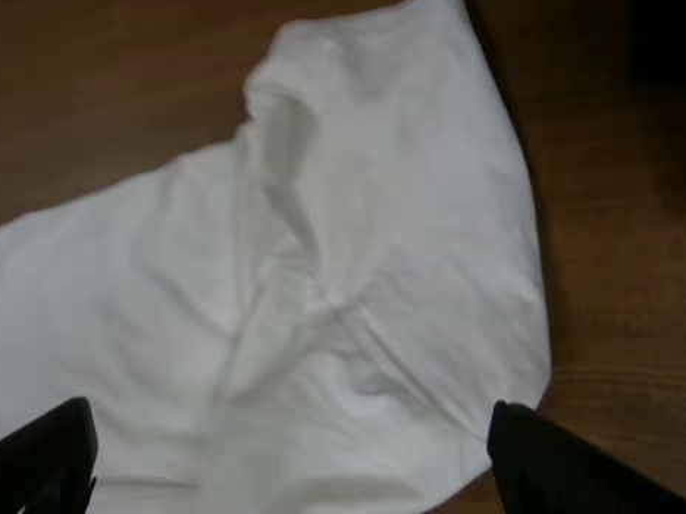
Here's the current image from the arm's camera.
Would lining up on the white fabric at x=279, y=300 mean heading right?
no
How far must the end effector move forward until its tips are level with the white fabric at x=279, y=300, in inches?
6.0 inches
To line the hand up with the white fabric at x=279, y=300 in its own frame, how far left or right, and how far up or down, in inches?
0.5 inches left, 2.4 inches down
